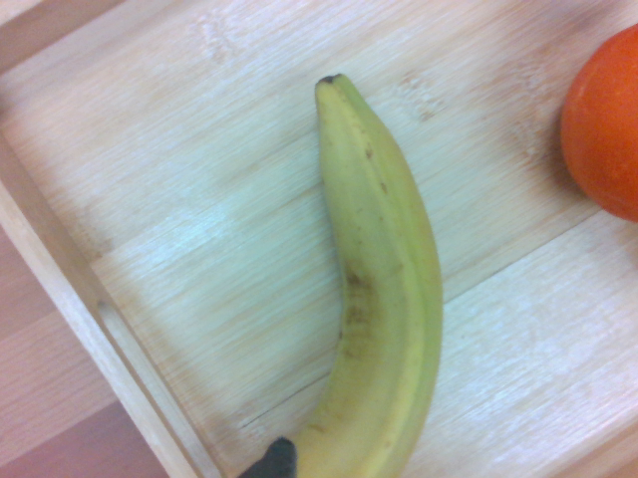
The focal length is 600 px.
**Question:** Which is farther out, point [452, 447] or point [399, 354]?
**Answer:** point [452, 447]

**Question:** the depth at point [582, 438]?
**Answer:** ~25.3 centimeters

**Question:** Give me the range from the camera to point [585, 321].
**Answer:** ~25.2 centimeters

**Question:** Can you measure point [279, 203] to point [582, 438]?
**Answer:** ~15.9 centimeters

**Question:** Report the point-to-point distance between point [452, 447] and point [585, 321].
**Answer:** ~7.6 centimeters

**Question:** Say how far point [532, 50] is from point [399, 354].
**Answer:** ~13.7 centimeters

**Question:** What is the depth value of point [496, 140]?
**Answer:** ~24.7 centimeters

